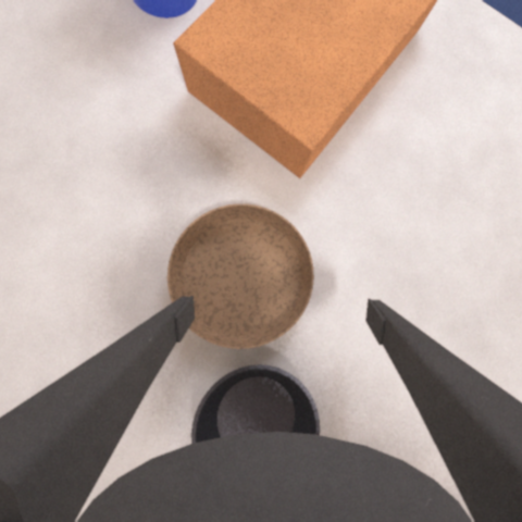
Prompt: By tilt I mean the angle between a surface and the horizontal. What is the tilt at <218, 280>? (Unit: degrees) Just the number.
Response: 0

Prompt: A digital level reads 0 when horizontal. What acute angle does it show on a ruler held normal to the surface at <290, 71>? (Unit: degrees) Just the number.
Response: 90

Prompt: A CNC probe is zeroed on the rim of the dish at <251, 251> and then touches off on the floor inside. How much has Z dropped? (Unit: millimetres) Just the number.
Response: 21

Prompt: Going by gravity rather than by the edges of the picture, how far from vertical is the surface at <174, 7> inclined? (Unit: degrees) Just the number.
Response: 0

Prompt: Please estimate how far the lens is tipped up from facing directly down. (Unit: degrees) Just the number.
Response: 7

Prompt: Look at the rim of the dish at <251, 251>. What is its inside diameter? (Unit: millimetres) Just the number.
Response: 95

